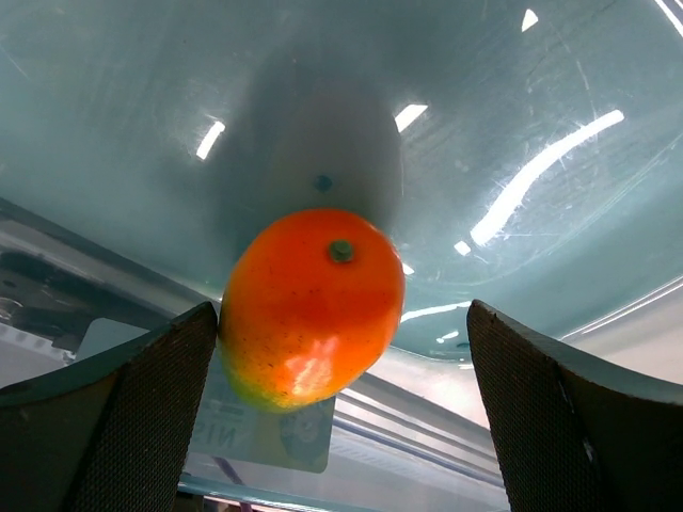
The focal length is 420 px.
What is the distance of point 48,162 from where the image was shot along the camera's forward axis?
0.155 metres

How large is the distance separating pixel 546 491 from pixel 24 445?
0.100m

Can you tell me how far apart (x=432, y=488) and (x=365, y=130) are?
0.499 meters

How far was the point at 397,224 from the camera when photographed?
16.2 centimetres

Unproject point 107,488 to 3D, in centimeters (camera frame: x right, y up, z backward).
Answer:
(-4.6, -4.7, -8.2)

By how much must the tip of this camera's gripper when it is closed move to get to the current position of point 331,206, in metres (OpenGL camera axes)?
(-0.002, 0.035, -0.008)

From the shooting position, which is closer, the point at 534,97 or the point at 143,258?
the point at 534,97

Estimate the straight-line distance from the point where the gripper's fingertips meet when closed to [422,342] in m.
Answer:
0.101

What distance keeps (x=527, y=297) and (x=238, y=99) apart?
0.150 metres

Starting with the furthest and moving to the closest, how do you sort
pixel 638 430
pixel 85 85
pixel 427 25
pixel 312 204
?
pixel 312 204
pixel 85 85
pixel 427 25
pixel 638 430

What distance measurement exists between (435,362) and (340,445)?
7.75 inches

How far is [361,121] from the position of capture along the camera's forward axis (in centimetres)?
12.8

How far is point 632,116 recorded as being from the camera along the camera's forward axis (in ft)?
0.392

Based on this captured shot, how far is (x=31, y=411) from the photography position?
62mm

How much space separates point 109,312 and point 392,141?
0.621 ft

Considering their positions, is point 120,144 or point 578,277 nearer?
point 120,144

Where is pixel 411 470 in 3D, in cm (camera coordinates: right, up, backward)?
(7.6, -23.5, -44.3)

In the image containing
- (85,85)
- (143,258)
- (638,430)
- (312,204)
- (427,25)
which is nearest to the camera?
(638,430)

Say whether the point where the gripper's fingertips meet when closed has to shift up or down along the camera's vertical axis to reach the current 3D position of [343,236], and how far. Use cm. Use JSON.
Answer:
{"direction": "up", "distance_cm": 2.3}

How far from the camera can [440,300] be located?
199 millimetres

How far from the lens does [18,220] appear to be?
7.28 inches

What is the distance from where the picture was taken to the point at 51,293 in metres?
0.224

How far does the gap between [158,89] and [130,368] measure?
0.275 ft

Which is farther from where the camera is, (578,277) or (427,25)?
(578,277)

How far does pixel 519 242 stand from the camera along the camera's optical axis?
0.164 meters

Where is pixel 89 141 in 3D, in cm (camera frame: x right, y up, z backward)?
(-8.8, 3.9, -14.5)

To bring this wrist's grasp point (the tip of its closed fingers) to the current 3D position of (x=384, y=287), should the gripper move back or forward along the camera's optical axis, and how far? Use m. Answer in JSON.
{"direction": "back", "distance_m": 0.020}
